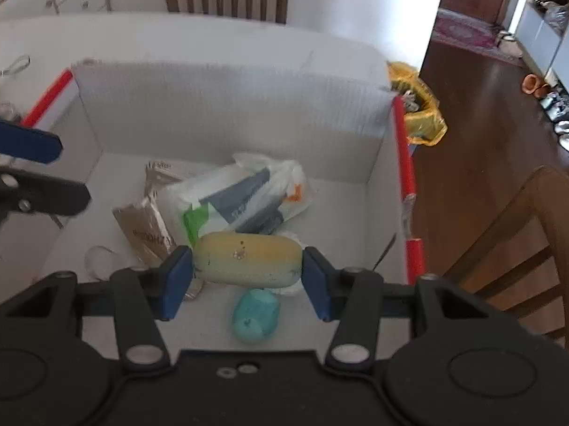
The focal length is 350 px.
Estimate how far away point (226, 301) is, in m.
0.250
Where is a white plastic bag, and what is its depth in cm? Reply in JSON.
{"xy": [252, 194], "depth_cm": 23.0}
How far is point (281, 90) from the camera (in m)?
0.260
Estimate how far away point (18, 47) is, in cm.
54.5
